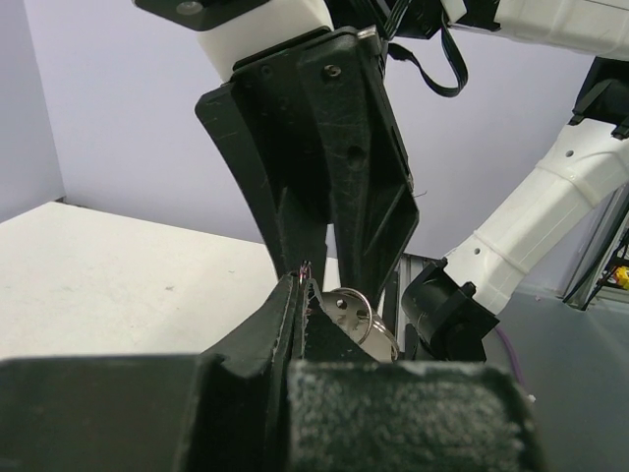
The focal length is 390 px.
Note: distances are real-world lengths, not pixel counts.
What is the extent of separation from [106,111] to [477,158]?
0.69 m

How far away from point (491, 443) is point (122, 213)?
36.14 inches

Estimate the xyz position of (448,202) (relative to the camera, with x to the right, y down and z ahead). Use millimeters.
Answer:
(239, -67, 677)

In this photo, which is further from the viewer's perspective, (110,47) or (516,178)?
(110,47)

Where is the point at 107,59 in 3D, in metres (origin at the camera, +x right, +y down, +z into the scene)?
(-0.372, -0.328, 0.693)

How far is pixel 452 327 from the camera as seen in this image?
0.37m

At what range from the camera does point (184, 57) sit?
0.66m

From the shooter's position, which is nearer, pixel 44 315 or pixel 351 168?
pixel 351 168

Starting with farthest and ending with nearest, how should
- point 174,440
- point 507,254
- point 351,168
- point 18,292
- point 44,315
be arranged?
point 18,292, point 44,315, point 507,254, point 351,168, point 174,440

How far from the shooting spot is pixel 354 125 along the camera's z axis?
0.501 ft

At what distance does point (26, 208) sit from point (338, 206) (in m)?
0.84

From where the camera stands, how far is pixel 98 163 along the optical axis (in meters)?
0.80

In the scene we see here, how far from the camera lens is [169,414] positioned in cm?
3.1

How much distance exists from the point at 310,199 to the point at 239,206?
1.904 feet

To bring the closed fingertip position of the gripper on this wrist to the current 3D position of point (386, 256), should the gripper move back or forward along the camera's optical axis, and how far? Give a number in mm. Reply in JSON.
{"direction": "forward", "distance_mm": 43}

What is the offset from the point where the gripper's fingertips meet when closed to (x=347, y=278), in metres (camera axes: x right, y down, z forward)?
(0.020, -0.001, 0.017)

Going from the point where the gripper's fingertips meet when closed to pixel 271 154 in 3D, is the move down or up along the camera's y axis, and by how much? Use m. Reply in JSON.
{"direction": "up", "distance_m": 0.057}

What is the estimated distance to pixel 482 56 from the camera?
566mm

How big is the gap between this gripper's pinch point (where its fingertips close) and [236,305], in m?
0.43

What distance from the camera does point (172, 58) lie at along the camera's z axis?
2.188 ft

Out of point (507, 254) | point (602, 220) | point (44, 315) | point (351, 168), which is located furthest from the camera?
point (602, 220)

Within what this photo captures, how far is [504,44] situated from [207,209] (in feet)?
1.92

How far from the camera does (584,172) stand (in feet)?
1.11

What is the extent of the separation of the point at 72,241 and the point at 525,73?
784 millimetres

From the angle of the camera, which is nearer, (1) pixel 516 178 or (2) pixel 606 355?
(2) pixel 606 355

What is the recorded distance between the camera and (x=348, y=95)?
0.486 feet

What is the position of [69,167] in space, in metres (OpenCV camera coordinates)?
(-0.519, -0.155, 0.816)
